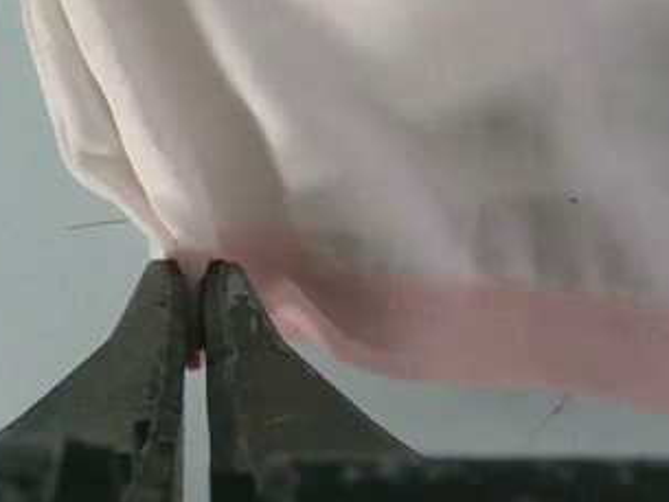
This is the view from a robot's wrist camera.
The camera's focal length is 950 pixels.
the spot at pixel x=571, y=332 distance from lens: 15.8 cm
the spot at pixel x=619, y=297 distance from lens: 15.4 cm
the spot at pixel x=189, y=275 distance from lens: 14.3 cm
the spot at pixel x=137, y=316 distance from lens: 11.5 cm
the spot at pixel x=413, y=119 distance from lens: 14.5 cm
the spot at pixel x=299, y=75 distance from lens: 14.4 cm
